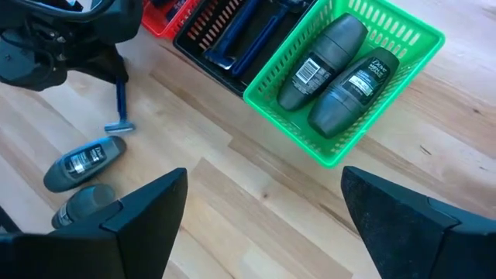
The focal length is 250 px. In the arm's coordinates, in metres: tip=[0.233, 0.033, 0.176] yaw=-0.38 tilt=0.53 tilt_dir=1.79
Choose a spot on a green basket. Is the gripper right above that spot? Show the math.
Green basket: pixel (403, 35)
Going straight down, the gripper lands at: (308, 165)
Gap right in the image: about 0.094 m
Gap up in the image: about 0.126 m
Image right, in the arm's axes = (cos(yaw), sin(yaw)) = (cos(-0.38), sin(-0.38)) = (0.929, -0.371)
Image up, in the arm's axes = (-sin(yaw), cos(yaw)) = (0.371, 0.929)
Move = gap right * image right + gap up * image up = 0.094 * (0.929, -0.371) + 0.126 * (0.371, 0.929) = (0.134, 0.082) m
New position = tip + move = (0.233, 0.033) + (0.134, 0.082) = (0.367, 0.115) m
Length of the move = sqrt(0.134^2 + 0.082^2) = 0.157 m
Lined up (within 0.02 m)? 0.157 >= 0.02, so no
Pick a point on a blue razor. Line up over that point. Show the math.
Blue razor: pixel (121, 105)
Going straight down, the gripper lands at: (308, 165)
Gap right in the image: about -0.256 m
Gap up in the image: about 0.082 m
Image right, in the arm's axes = (cos(yaw), sin(yaw)) = (cos(-0.38), sin(-0.38)) = (0.929, -0.371)
Image up, in the arm's axes = (-sin(yaw), cos(yaw)) = (0.371, 0.929)
Move = gap right * image right + gap up * image up = -0.256 * (0.929, -0.371) + 0.082 * (0.371, 0.929) = (-0.207, 0.171) m
New position = tip + move = (0.233, 0.033) + (-0.207, 0.171) = (0.026, 0.204) m
Length of the move = sqrt((-0.207)^2 + 0.171^2) = 0.268 m
Lined up before the move (within 0.02 m)? 0.268 >= 0.02, so no
